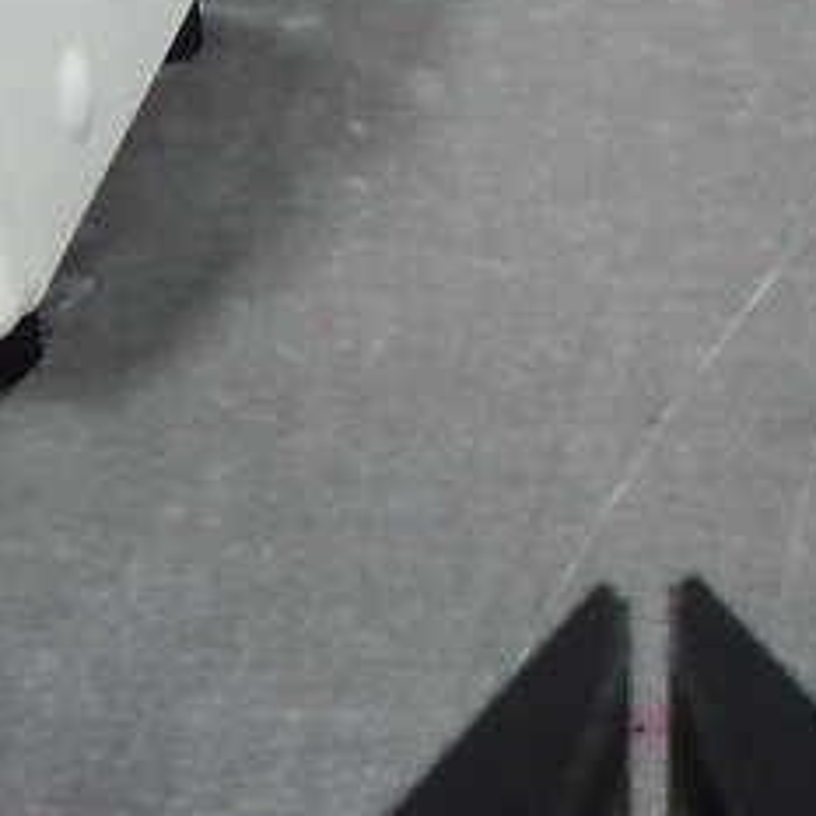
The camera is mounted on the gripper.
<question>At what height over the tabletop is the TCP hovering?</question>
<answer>0.112 m</answer>
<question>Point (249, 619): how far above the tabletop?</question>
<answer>0.000 m</answer>
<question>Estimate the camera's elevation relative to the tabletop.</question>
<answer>0.206 m</answer>
